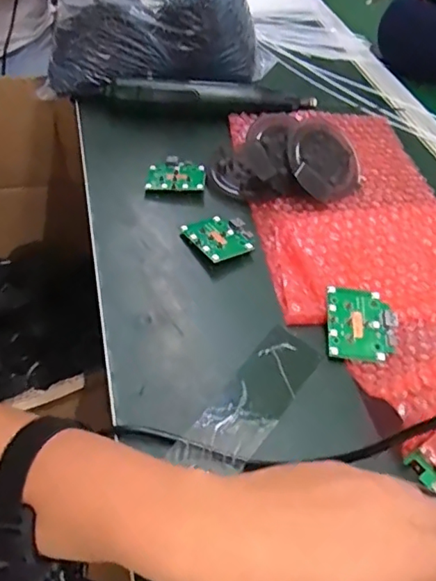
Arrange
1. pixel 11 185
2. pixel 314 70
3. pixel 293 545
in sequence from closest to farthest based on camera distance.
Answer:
pixel 293 545, pixel 314 70, pixel 11 185

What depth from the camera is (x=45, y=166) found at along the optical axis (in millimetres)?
1009

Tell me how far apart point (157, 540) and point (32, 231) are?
93.3 centimetres

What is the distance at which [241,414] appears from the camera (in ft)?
1.320

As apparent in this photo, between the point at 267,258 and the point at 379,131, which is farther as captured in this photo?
the point at 379,131

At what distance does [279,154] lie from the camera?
1.794ft

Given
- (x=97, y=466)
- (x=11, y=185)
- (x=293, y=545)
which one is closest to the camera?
(x=293, y=545)

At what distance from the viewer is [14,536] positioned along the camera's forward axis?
0.303 metres

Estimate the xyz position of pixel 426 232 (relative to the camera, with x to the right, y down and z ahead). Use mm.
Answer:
(188, -54, 502)

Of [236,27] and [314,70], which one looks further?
[314,70]

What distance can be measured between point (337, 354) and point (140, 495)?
21.1 cm

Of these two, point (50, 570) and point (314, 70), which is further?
point (314, 70)

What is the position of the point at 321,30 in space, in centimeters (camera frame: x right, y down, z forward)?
(16.1, -40.3, 81.9)

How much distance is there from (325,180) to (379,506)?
1.153 feet

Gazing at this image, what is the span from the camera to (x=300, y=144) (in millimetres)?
544

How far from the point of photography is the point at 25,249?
111.0cm

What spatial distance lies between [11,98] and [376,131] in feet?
1.985

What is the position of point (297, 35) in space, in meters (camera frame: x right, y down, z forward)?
(0.124, -0.394, 0.814)

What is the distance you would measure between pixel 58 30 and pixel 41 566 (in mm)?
565

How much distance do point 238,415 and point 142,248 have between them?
17.5 centimetres

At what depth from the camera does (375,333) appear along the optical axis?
447mm

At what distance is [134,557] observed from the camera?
265 mm

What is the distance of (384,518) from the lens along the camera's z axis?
10.55 inches
